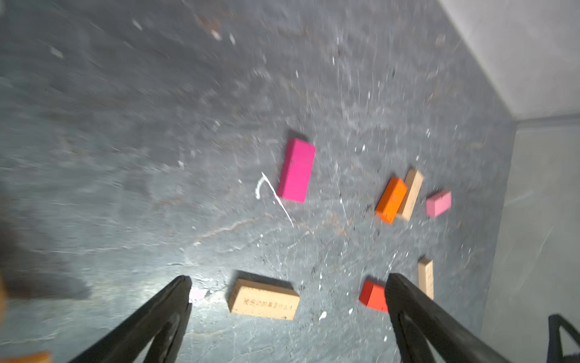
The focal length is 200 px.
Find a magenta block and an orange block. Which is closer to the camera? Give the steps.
Magenta block: pixel (293, 188), depth: about 21.6 cm
Orange block: pixel (393, 195), depth: about 30.3 cm
Compare the depths: 21.6 < 30.3
Answer: magenta block
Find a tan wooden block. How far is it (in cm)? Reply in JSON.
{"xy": [256, 299], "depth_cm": 20.2}
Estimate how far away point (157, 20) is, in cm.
16.1
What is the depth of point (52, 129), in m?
0.136
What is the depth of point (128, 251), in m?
0.160
